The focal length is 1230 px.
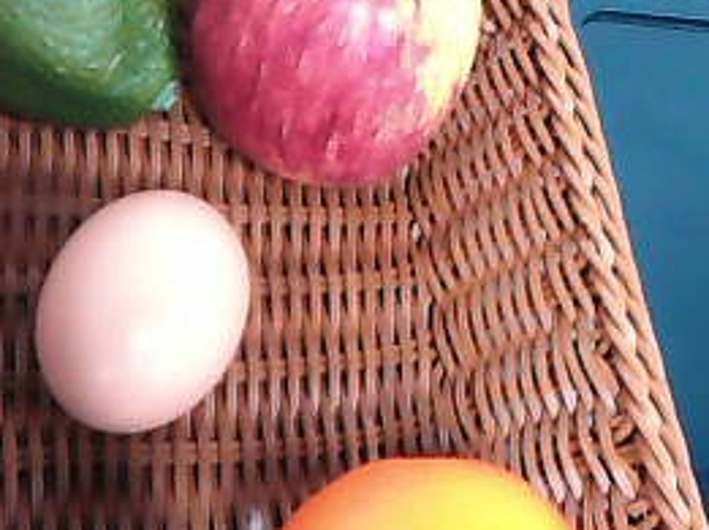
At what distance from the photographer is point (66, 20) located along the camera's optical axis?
29.6 cm

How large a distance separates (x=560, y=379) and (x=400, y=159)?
0.233 feet

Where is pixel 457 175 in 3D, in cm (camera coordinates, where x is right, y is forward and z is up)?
(2.9, 34.6, 2.5)

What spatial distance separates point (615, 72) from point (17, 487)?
236 mm

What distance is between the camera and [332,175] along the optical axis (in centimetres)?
32.0

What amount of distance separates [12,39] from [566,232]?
0.138m

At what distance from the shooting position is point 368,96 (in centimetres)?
29.9

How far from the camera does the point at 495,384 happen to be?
32.1cm

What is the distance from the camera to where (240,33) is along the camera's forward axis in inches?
11.78

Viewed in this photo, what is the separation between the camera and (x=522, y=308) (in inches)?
12.51

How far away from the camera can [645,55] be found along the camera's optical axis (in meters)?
0.423

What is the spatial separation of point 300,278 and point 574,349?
0.257ft

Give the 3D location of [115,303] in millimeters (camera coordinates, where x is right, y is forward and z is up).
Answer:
(-50, 275, -8)

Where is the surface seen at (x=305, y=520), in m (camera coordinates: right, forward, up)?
(-0.010, 0.260, -0.053)

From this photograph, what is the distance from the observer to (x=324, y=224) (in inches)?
13.60

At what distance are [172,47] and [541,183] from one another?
99mm

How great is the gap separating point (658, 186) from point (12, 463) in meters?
0.218

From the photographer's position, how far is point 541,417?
30.7 centimetres
